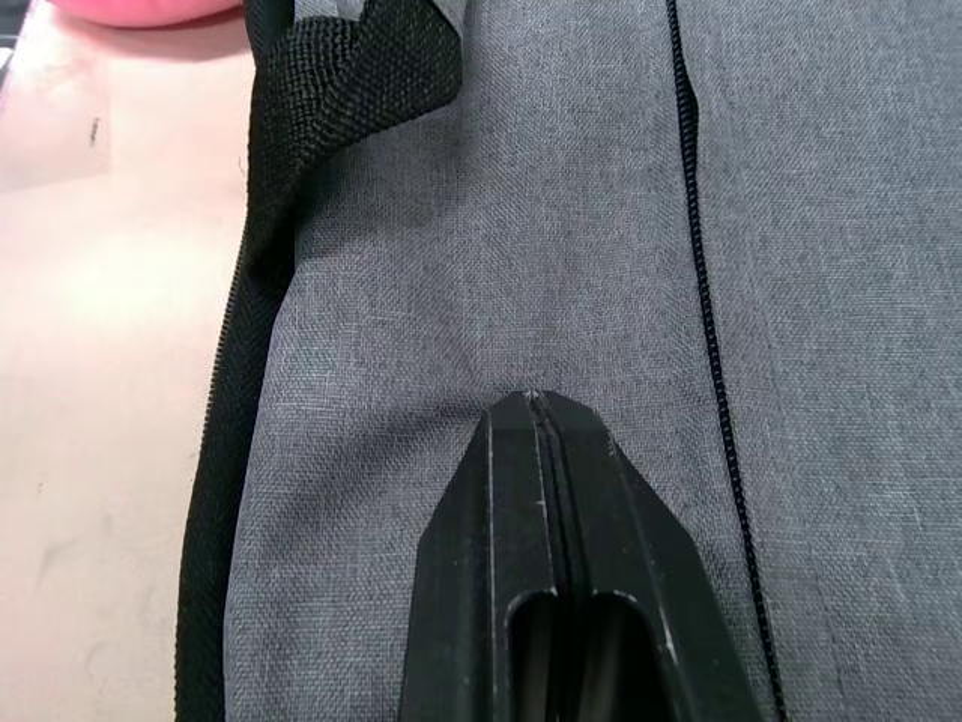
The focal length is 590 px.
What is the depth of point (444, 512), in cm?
7.1
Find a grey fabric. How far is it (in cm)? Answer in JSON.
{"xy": [492, 248], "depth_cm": 11.0}
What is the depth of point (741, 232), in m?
0.106
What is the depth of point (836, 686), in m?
0.077
